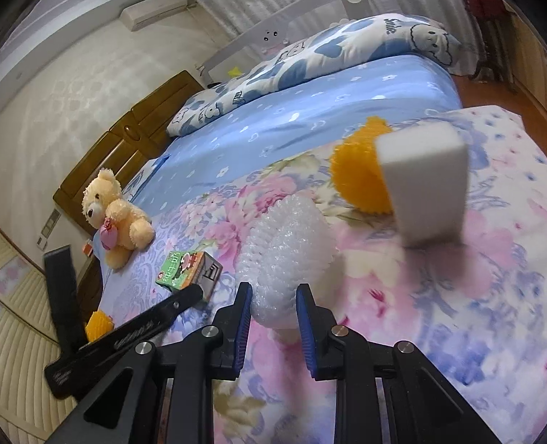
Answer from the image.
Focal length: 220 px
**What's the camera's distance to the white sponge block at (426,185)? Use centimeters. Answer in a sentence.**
The distance from the camera to the white sponge block at (426,185) is 9.2 centimeters.

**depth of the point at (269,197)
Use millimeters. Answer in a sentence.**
The point at (269,197) is at a depth of 277 millimeters.

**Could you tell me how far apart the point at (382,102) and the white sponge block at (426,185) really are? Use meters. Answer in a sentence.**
distance from the point at (382,102) to the white sponge block at (426,185) is roughly 0.329 meters

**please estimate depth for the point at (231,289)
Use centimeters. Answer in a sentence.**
The z-distance from the camera to the point at (231,289) is 21.3 centimeters.

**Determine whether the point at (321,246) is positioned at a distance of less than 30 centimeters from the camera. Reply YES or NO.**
YES.

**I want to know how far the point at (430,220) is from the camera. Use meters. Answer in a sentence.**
The point at (430,220) has a depth from the camera of 0.109 meters.

